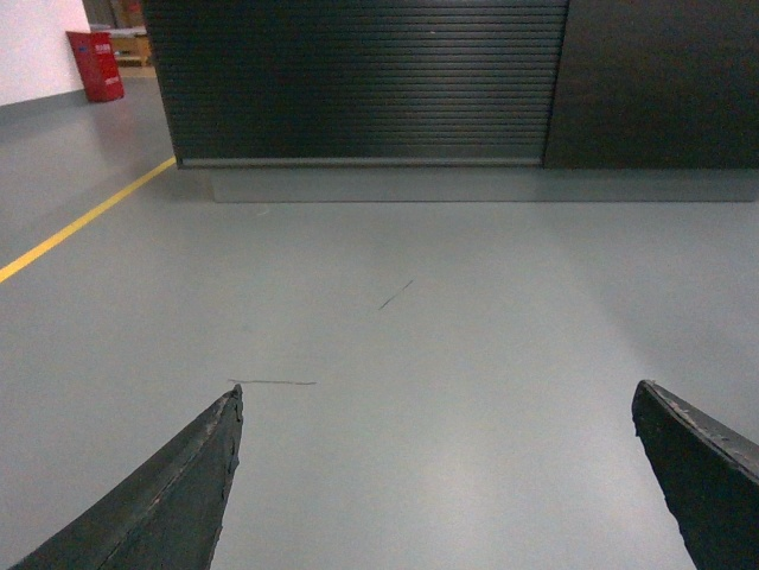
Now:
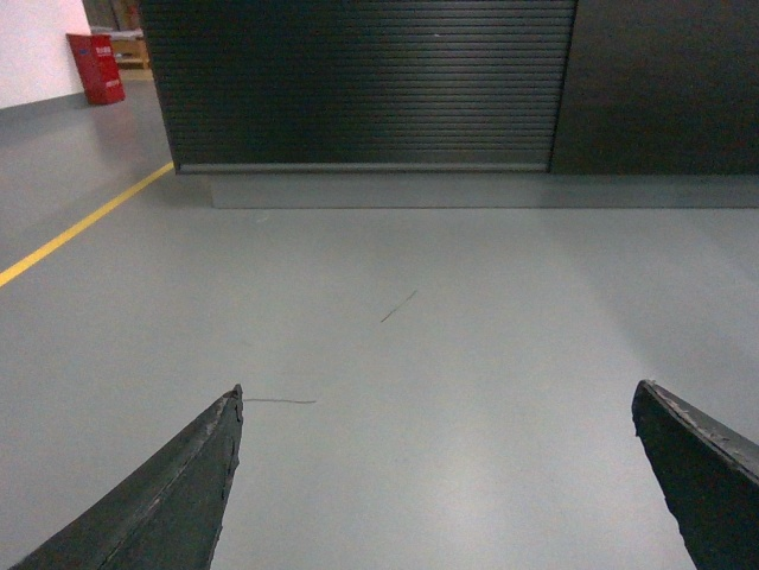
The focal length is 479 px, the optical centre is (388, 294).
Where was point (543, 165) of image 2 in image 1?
[537, 160]
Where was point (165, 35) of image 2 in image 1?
[167, 31]
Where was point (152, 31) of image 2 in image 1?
[155, 28]
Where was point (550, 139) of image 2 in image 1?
[544, 134]
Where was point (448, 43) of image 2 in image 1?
[444, 40]
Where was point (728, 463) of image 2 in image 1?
on the gripper
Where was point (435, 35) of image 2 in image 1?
[431, 31]
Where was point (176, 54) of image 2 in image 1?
[177, 50]
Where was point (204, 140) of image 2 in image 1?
[205, 135]
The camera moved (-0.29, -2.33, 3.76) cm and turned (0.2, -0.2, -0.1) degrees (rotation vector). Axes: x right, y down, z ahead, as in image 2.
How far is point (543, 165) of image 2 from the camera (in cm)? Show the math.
In image 1: (537, 160)
Lens distortion: small
Without the rotation = (537, 160) rotated by (-0.2, 0.2, 0.1) degrees = (539, 162)
Shift in x = 539 − 543 = -4 px, too small to triangulate
Depth by eye ≈ 164.9 cm
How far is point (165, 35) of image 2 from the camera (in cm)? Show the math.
In image 1: (167, 31)
Lens distortion: small
Without the rotation = (167, 31) rotated by (-0.2, 0.2, 0.1) degrees = (170, 33)
Shift in x = 170 − 165 = 5 px, too small to triangulate
Depth by eye ≈ 147.8 cm
